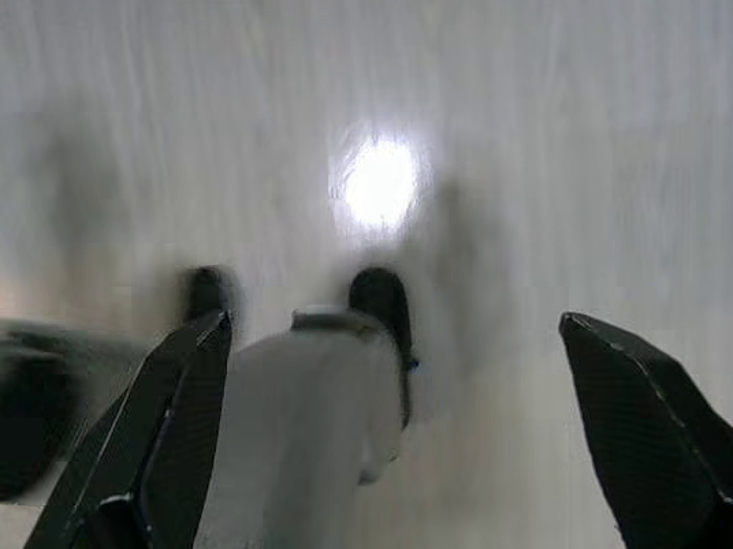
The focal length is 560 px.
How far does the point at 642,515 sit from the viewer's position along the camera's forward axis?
0.09 m

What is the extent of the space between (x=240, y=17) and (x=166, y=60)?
9.6 centimetres

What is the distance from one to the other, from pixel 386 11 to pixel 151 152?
0.31 m

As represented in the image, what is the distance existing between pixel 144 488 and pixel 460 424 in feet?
1.99

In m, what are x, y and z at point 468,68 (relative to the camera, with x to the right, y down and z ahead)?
(0.109, -0.220, 0.590)

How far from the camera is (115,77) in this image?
2.035 feet

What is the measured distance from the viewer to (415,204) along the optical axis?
2.029 feet

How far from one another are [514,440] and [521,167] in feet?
1.01

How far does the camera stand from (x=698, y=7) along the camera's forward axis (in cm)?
57.3

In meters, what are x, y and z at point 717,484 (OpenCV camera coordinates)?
(0.042, 0.025, 0.069)

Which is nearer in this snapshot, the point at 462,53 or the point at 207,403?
the point at 207,403

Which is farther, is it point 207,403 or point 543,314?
point 543,314

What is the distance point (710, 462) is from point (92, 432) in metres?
0.08

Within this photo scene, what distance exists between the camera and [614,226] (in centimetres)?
60.9

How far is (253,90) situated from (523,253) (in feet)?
1.14

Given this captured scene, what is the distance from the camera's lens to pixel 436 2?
579mm

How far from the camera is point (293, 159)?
62.6cm

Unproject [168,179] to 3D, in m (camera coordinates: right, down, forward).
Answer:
(-0.230, -0.111, 0.637)

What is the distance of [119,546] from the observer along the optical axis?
2.68 inches

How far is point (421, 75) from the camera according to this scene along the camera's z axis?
0.59m
